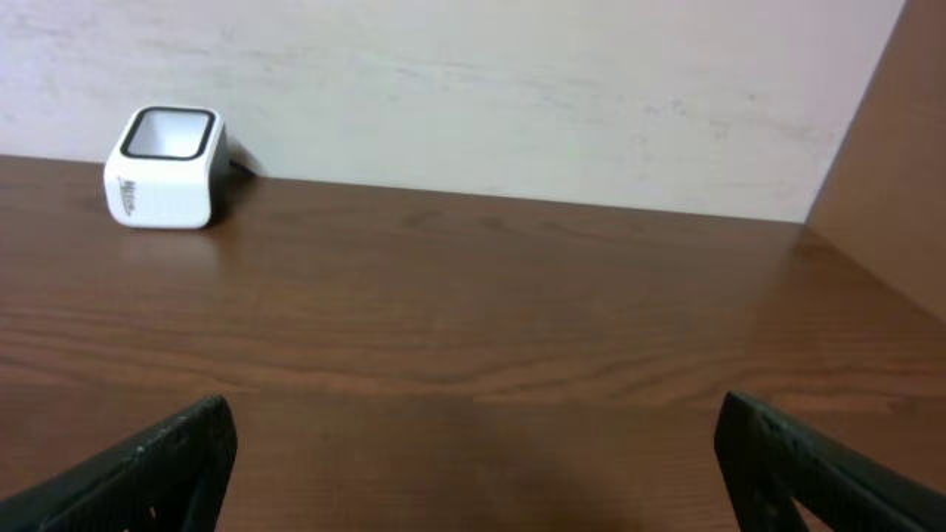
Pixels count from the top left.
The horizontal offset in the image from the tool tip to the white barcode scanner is twenty-seven centimetres to the left.
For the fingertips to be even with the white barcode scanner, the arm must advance thirty-five centimetres.
